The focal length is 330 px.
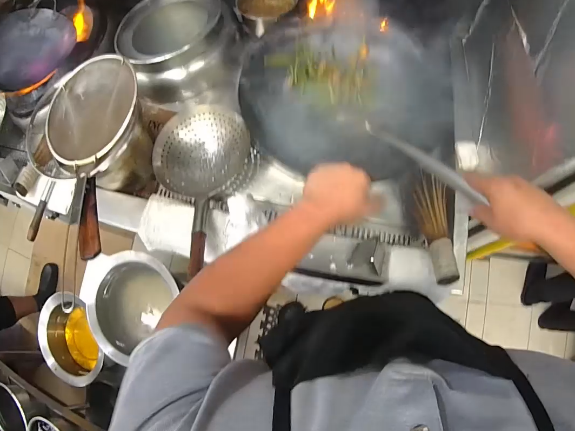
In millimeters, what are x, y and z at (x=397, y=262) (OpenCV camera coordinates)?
(217, 96, 636)

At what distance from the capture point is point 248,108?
0.616m

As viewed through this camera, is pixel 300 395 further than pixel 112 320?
No

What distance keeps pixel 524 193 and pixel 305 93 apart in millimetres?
544

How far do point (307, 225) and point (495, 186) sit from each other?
23.3cm

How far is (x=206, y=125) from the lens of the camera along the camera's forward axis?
0.779 meters

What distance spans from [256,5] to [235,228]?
2.238ft

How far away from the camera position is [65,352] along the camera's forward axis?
801mm

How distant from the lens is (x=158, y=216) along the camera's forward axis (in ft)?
2.233

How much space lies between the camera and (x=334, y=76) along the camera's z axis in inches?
27.55

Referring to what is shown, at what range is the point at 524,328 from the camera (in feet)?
4.045

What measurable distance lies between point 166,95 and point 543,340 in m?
1.925

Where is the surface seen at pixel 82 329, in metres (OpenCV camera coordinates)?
(-0.652, 0.355, 0.852)

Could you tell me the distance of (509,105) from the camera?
0.547 m

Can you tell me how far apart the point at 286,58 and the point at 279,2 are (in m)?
0.337

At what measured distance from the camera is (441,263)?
23.27 inches

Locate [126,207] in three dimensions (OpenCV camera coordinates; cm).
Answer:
(-38.9, -1.5, 73.5)

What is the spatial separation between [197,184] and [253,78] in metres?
0.285

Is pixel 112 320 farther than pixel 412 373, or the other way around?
pixel 112 320

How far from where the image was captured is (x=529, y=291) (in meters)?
1.266
